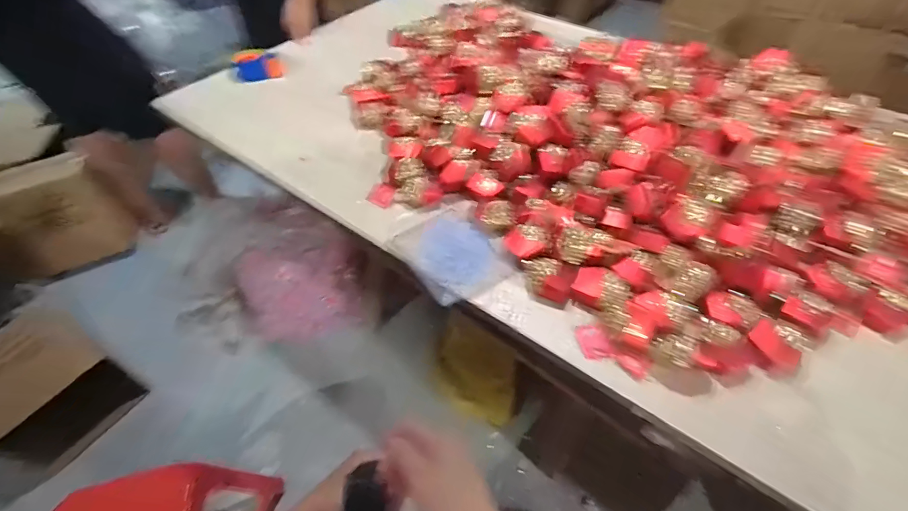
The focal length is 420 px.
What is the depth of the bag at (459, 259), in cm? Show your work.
Edge pixels: (410, 215), (473, 298)
True size ~ 20.8 cm
Size in pixels = sqrt((473 - 410)**2 + (298 - 215)**2) = 104 px
Depth = focal length * true size / size in pixels = 420 * 20.8 / 104 = 84.0 cm
